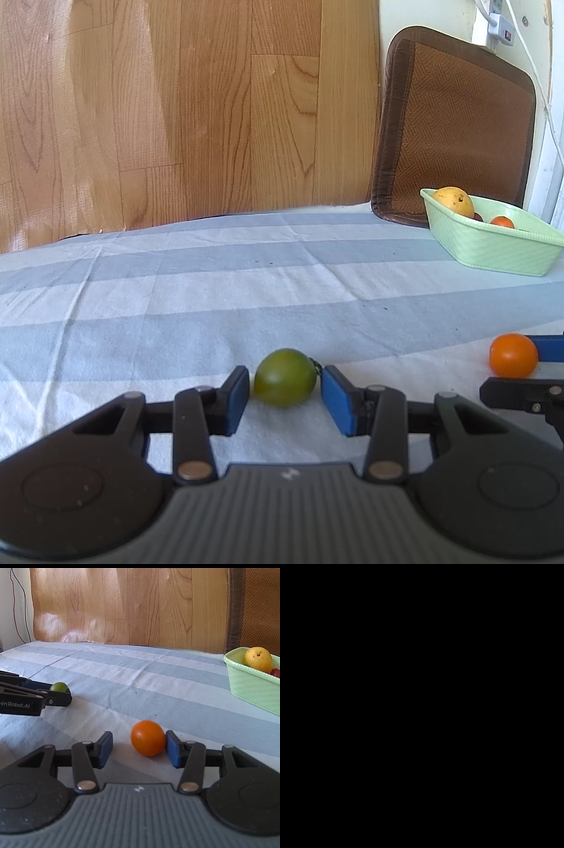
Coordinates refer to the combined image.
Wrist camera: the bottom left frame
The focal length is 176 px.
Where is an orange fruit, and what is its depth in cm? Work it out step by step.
Location: (147, 741)
Edges: (132, 746), (163, 730)
Apparent size = √((163 − 132)² + (746 − 730)²) = 35 px
Real size ≈ 2.9 cm
Depth = focal length × real size / apparent size = 176 × 2.9 / 35 = 14.6 cm
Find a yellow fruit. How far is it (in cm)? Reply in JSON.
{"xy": [257, 658], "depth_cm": 25.6}
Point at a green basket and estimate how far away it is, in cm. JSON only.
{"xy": [268, 696], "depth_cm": 18.5}
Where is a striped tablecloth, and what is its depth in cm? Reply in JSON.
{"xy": [142, 675], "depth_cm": 30.1}
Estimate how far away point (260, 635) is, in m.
0.326
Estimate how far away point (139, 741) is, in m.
0.138
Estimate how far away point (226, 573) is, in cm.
30.1
